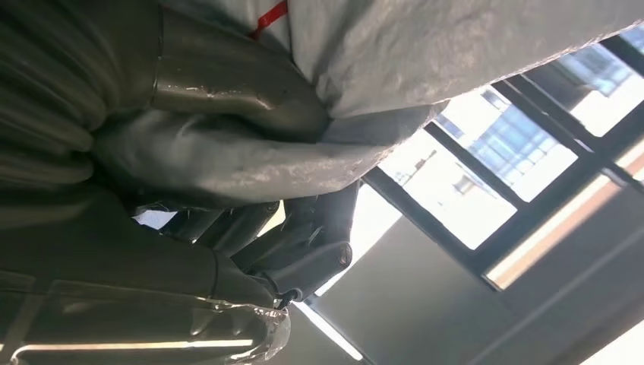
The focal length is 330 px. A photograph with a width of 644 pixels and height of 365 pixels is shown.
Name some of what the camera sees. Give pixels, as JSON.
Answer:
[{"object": "grey package", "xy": [455, 54]}]

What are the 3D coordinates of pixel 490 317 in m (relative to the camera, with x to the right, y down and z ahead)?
(1.540, 1.184, 2.934)

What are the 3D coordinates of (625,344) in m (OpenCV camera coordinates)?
(2.472, 1.277, 2.639)

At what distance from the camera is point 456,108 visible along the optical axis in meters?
2.981

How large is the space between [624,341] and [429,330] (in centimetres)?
150.9

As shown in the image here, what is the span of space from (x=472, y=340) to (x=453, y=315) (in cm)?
27.3

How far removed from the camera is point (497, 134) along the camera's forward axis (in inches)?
114.16

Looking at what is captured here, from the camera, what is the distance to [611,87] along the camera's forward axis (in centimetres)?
260.5

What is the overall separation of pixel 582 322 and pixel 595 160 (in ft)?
4.513

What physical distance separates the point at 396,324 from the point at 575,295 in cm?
153.1

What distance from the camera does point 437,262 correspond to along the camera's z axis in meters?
2.993

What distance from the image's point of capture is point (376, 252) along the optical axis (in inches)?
120.21

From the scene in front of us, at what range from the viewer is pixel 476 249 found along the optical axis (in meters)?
2.971

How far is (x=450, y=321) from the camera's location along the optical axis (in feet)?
9.827

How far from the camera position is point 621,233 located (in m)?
2.647
